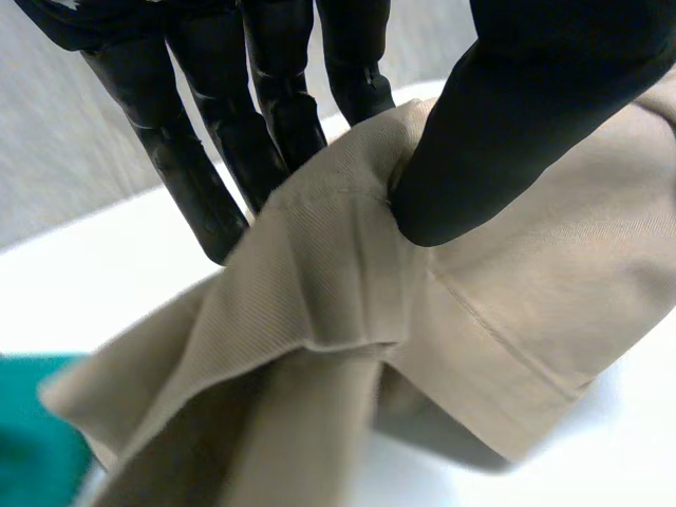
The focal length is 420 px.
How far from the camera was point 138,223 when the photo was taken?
0.536 m

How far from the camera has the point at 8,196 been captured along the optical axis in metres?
0.513

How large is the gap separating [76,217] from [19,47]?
0.209 meters

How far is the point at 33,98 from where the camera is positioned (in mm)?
502

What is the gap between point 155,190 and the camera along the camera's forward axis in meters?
0.605

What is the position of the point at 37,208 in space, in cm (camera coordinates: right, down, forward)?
(-39.3, -6.3, 53.6)

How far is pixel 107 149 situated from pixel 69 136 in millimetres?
46

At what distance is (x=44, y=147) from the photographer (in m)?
0.522

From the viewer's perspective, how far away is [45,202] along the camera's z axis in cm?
54.0

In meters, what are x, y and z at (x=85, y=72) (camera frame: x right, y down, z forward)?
(-0.326, -0.237, 0.527)

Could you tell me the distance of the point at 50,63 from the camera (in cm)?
50.3

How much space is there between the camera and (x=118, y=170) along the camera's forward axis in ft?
1.919

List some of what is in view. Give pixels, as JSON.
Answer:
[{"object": "tan cloth", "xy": [318, 317]}]
